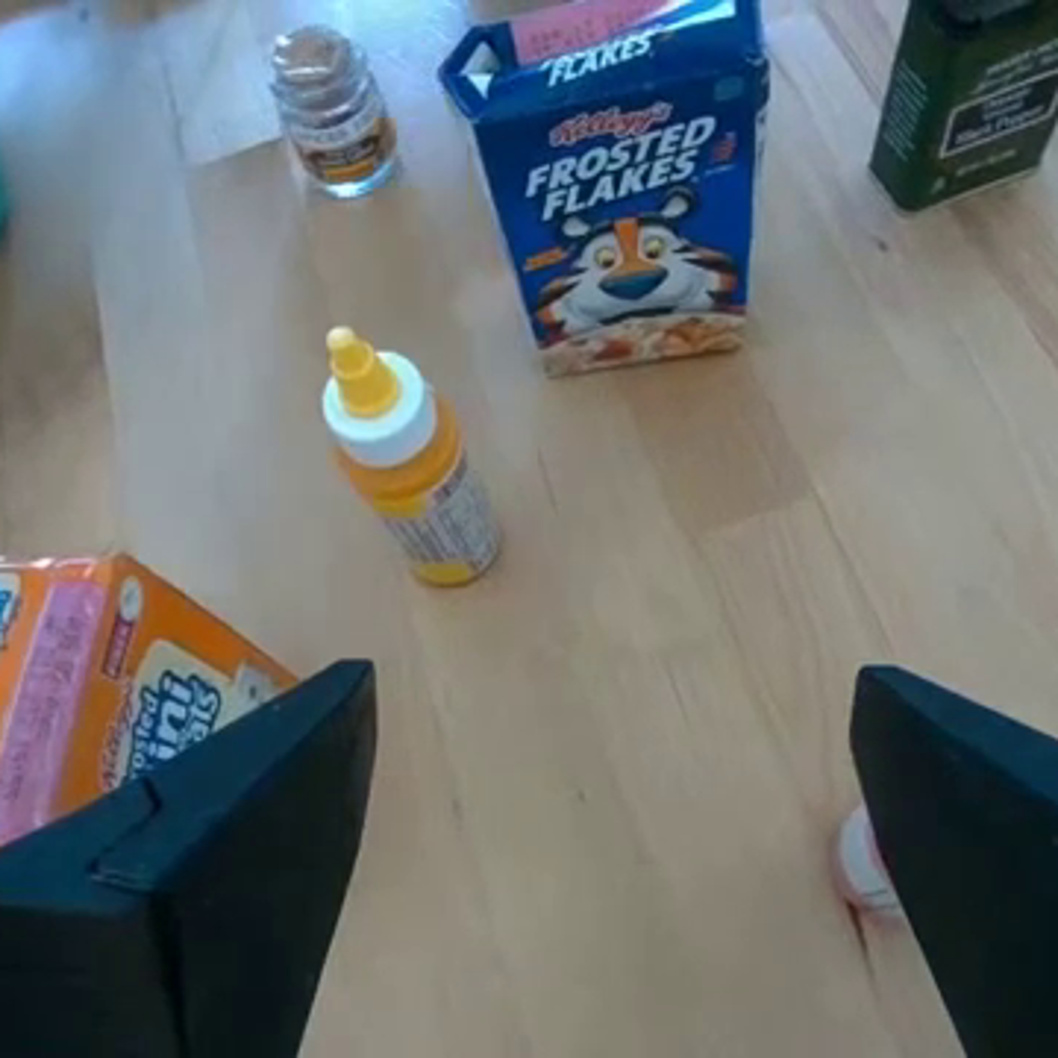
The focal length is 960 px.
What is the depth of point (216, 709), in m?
0.250
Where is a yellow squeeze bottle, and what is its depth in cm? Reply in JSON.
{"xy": [404, 474], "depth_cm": 25.3}
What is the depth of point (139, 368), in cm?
38.1
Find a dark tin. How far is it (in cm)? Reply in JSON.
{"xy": [985, 98], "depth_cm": 31.4}
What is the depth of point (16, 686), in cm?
19.0
